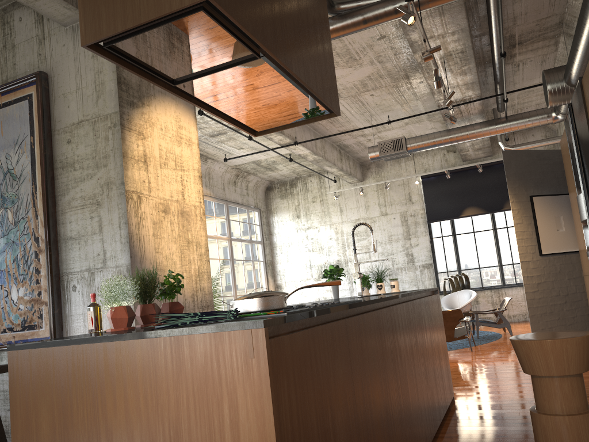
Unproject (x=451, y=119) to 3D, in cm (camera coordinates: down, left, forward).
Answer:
(-173, -231, 750)

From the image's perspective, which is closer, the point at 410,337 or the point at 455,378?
the point at 410,337

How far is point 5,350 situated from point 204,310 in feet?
7.41

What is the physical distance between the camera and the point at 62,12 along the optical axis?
220 inches

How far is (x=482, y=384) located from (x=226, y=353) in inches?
215

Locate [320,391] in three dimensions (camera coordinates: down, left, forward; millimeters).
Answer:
(629, -105, 2089)

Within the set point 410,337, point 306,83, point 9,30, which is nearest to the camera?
point 306,83

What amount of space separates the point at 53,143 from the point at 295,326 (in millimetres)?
4858

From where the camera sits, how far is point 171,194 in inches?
240

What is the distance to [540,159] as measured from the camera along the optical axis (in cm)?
771

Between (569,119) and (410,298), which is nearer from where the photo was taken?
(410,298)

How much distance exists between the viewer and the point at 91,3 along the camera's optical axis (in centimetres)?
222

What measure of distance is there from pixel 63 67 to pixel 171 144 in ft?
4.78

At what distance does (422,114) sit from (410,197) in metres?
5.54

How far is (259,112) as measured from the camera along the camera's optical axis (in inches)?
129

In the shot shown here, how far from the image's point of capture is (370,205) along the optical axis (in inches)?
622

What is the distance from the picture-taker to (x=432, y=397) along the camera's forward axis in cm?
439

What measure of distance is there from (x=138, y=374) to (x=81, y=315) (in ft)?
13.0

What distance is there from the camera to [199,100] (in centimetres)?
302

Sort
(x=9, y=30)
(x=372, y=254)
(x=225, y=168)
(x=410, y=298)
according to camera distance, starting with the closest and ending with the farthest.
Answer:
(x=410, y=298) < (x=9, y=30) < (x=225, y=168) < (x=372, y=254)

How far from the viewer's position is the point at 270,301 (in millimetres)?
2242

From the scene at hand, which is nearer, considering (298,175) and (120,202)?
(120,202)

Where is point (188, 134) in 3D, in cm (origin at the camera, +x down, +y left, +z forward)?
(-135, 138, 666)
